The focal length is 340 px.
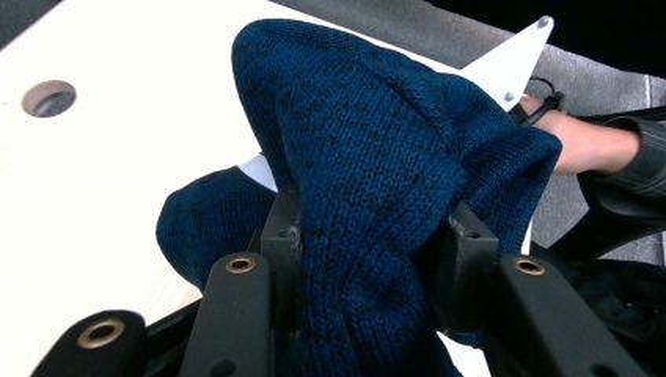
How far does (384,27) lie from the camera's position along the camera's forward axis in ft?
4.590

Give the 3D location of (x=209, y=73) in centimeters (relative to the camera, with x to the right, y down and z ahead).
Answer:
(-14.1, -13.3, 39.1)

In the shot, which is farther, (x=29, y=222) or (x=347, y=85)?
(x=29, y=222)

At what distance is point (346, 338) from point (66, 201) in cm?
33.9

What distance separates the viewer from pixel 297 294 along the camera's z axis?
2.93 inches

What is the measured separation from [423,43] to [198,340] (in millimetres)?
1523

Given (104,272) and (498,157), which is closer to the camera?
(498,157)

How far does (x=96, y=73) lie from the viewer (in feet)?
1.224

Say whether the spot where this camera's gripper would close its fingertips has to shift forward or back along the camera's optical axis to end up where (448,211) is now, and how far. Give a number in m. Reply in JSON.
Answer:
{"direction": "back", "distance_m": 0.031}

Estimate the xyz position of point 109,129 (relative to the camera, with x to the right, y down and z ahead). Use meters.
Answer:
(-0.226, -0.059, 0.344)

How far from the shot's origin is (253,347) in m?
0.049

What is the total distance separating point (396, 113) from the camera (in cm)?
8.5

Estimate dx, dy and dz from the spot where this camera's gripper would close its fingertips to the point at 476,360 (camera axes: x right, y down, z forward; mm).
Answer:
(115, 142, 179)

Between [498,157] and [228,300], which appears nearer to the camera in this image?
[228,300]

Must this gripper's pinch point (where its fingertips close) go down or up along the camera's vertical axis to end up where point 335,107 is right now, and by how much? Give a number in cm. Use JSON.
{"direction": "up", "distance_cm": 2.7}

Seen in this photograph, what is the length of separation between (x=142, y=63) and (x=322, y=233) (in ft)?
1.340

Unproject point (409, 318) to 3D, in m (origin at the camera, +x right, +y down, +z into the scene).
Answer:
(0.017, 0.029, 0.076)

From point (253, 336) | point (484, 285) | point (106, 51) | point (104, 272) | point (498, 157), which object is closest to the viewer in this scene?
point (253, 336)

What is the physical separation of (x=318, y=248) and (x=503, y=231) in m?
0.073

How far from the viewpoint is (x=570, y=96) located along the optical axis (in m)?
1.351

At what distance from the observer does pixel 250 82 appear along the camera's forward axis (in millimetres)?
107

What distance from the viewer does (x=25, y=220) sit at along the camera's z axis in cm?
29.5

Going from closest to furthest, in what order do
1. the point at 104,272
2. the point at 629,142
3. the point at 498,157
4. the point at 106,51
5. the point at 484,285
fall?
1. the point at 484,285
2. the point at 498,157
3. the point at 104,272
4. the point at 629,142
5. the point at 106,51

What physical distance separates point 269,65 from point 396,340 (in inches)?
3.21

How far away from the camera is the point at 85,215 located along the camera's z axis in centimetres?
30.3

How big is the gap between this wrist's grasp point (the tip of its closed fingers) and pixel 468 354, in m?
0.252

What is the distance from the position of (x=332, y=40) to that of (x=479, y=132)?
5.4 centimetres
